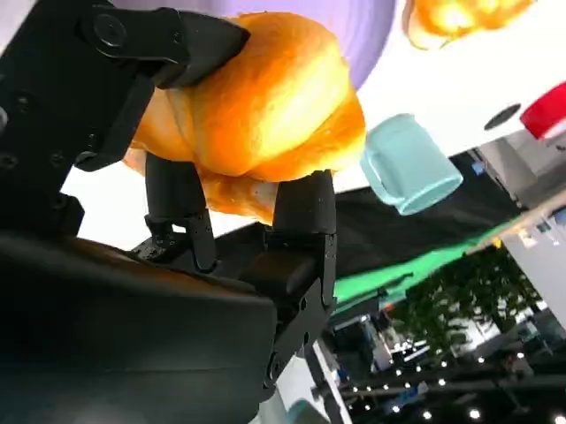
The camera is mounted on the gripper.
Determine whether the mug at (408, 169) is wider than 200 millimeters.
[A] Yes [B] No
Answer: B
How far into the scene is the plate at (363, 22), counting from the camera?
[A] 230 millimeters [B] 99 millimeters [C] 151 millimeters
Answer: A
